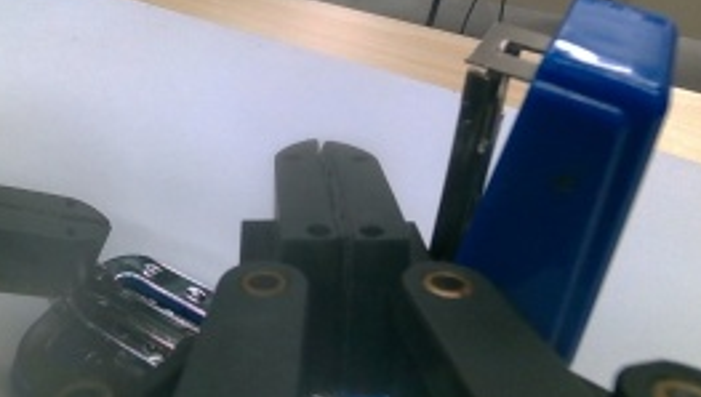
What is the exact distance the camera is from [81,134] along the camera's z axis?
0.825ft

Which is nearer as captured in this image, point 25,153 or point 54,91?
point 25,153

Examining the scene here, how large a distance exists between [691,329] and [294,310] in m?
0.181

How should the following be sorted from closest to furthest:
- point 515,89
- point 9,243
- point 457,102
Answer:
point 9,243
point 457,102
point 515,89

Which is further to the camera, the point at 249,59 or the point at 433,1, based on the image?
the point at 433,1

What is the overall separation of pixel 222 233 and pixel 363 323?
0.144 metres

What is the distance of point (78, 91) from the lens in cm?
27.6

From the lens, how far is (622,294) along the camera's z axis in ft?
0.694

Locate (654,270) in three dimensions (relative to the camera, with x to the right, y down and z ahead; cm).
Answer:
(10.5, 2.5, 22.1)

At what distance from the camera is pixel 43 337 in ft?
0.519

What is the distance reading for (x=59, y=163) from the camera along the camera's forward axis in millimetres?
236

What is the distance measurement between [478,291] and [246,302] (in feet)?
0.089

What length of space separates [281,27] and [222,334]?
34.3cm

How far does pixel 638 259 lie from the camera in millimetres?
224

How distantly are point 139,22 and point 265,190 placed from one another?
17.0cm

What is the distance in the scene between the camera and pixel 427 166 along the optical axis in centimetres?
25.2

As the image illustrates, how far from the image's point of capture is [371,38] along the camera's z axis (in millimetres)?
375

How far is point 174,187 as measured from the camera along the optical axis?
231 mm

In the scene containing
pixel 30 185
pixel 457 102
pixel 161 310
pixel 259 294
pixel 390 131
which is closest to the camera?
pixel 259 294

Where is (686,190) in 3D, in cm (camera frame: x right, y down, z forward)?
(13.4, -0.4, 25.4)

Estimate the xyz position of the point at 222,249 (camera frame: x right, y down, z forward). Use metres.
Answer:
(-0.047, 0.019, 0.210)

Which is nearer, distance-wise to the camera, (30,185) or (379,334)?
(379,334)

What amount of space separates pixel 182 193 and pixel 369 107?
0.334 feet
